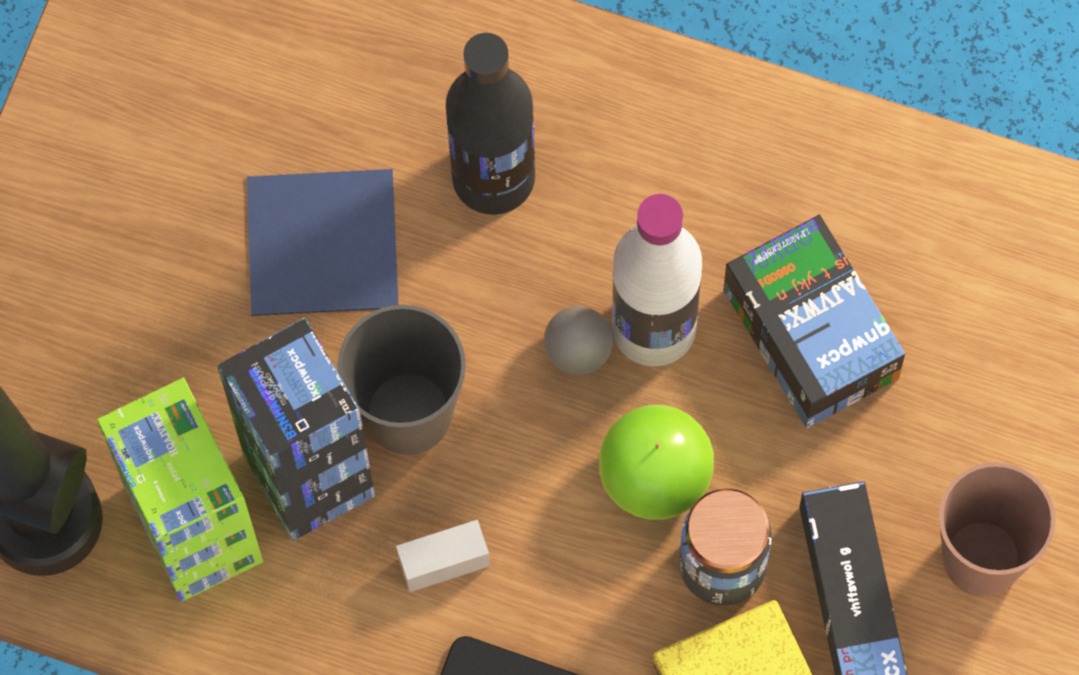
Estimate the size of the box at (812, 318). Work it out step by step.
Physical size ≈ 12.7 cm
Edge pixels: (766, 242), (860, 398)
Size in pixels = √((860 − 766)² + (398 − 242)²) = 182 px
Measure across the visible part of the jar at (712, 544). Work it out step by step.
Physical size ≈ 6.0 cm
Edge pixels: (681, 540), (769, 553)
Size in pixels = √((769 − 681)² + (553 − 540)²) = 89 px
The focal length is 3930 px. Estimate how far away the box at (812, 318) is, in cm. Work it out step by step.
Distance from the camera = focal length × physical size ÷ size in pixels = 3930 × 12.7 ÷ 182 = 274.2 cm
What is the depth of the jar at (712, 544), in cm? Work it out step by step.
Distance from the camera = focal length × physical size ÷ size in pixels = 3930 × 6.0 ÷ 89 = 264.9 cm
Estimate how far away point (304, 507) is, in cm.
268.3
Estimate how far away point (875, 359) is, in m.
2.715
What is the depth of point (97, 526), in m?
2.724
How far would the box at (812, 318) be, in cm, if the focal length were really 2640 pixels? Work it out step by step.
Distance from the camera = focal length × physical size ÷ size in pixels = 2640 × 12.7 ÷ 182 = 184.2 cm
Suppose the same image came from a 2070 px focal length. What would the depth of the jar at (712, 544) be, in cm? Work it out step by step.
Distance from the camera = focal length × physical size ÷ size in pixels = 2070 × 6.0 ÷ 89 = 139.6 cm
